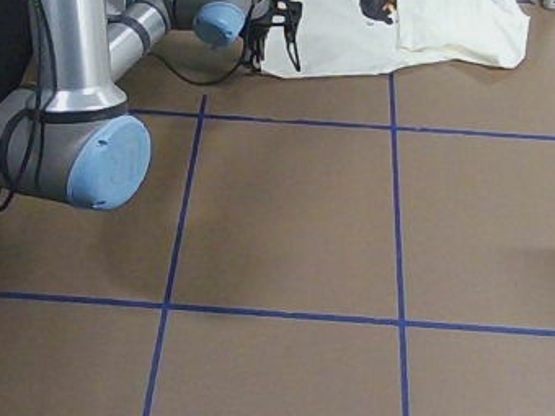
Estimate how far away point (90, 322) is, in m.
1.005
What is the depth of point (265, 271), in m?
1.057
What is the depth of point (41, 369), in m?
0.962
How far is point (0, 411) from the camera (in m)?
0.928
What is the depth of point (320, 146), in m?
1.214
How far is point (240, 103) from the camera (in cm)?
127.0
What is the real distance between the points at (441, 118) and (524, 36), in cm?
31.7
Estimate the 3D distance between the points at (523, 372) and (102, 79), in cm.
78.3
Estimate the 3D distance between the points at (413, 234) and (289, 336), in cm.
29.2
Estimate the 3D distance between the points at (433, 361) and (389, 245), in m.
0.209
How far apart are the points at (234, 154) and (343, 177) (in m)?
0.220
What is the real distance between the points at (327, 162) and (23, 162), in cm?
62.1
